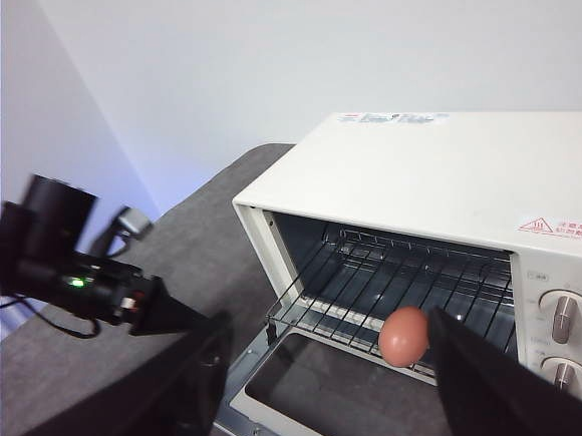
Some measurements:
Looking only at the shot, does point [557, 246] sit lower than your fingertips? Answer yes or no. No
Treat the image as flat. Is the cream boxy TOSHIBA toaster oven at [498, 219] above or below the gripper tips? Above
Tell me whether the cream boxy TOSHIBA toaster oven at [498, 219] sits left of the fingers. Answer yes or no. No
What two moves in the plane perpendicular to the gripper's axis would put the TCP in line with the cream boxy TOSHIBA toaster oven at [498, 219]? Right 127 mm, down 54 mm
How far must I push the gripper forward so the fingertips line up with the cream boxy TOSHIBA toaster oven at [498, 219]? 213 mm
